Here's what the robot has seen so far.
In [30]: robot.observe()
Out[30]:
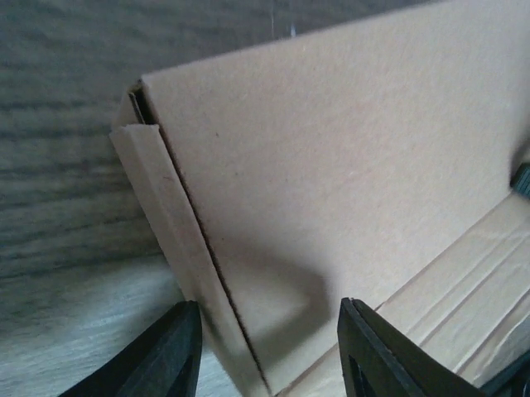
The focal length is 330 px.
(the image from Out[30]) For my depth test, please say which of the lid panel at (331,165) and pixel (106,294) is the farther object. pixel (106,294)
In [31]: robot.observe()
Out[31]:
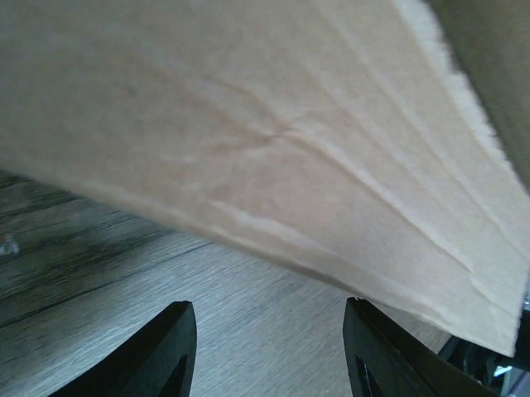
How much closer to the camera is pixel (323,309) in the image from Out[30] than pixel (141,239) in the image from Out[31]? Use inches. 1.0 inches
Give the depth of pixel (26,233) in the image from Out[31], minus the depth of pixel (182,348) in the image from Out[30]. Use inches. 0.8 inches
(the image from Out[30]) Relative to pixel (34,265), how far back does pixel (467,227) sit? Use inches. ~1.3 inches
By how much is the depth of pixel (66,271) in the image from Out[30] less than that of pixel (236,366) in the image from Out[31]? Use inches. 1.7 inches
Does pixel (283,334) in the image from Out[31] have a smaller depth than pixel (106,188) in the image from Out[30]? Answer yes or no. no
